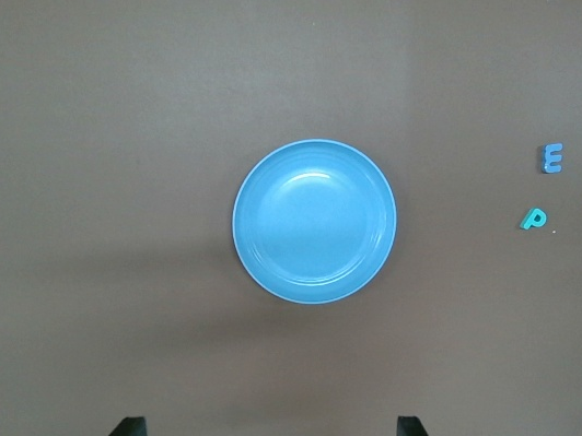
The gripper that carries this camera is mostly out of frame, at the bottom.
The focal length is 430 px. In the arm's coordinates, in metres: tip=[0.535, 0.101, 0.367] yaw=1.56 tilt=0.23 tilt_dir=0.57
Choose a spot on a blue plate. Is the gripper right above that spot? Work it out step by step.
Blue plate: at (314, 211)
Spot straight below the gripper: (252, 236)
Error right in the picture ≈ 0.077 m
Error up in the picture ≈ 0.026 m
Picture right, in the arm's axes = (cos(yaw), sin(yaw)) = (cos(1.56), sin(1.56)) = (0.011, 1.000)
Picture up, in the arm's axes = (-sin(yaw), cos(yaw)) = (-1.000, 0.011)
Move = error right · picture right + error up · picture up = 0.077 · (0.011, 1.000) + 0.026 · (-1.000, 0.011) = (-0.025, 0.077) m
Target = tip + move = (0.535, 0.101) + (-0.025, 0.077) = (0.510, 0.178) m
Length of the move = √((-0.025)² + 0.077²) = 0.081 m
Lined up (within 0.02 m)? 0.081 ≥ 0.02, so no
